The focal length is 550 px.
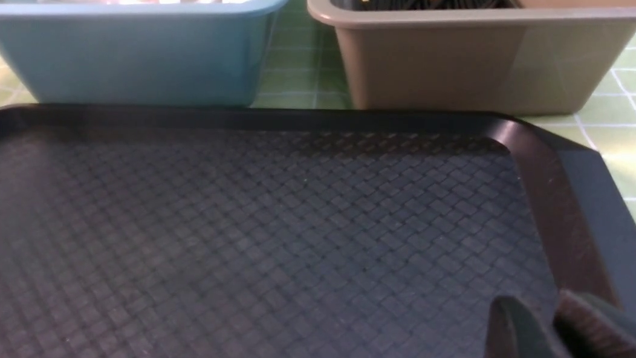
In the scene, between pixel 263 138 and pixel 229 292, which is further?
pixel 263 138

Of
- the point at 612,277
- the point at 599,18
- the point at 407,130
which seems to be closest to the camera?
the point at 612,277

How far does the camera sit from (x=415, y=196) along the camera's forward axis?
34.2 cm

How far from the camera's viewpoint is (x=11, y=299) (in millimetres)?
297

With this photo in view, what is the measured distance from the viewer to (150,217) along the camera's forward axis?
0.340 m

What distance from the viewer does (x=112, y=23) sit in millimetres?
357

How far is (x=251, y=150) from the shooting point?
38.7 cm

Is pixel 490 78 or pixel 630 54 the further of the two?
pixel 630 54

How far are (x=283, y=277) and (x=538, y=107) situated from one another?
9.08 inches

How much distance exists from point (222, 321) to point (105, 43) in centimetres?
20.8

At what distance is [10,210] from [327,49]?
288mm

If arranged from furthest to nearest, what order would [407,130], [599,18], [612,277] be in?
1. [407,130]
2. [599,18]
3. [612,277]

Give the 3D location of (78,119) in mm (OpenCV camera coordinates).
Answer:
(-177, -44, 416)

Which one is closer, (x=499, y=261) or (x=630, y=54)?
(x=499, y=261)

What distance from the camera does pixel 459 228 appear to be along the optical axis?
318 millimetres

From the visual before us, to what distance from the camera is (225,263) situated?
308 mm

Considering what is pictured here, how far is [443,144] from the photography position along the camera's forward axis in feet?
1.254

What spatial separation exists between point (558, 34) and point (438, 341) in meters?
0.206

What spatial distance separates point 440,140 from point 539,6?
0.208 m

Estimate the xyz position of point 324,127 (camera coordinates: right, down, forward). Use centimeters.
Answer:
(0.5, -3.8, 40.0)

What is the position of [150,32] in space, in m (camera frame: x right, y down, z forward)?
(-0.108, -0.094, 0.363)

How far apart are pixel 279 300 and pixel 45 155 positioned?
0.215 meters

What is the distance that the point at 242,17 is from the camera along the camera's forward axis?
0.351 meters
